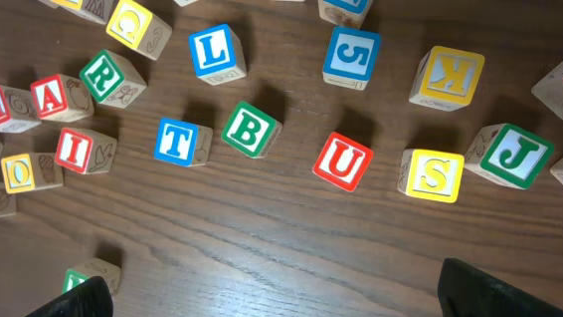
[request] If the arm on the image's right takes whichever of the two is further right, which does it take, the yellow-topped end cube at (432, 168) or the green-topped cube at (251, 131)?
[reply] the yellow-topped end cube
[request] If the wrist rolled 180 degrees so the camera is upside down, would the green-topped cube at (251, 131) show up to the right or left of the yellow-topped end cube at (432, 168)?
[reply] right
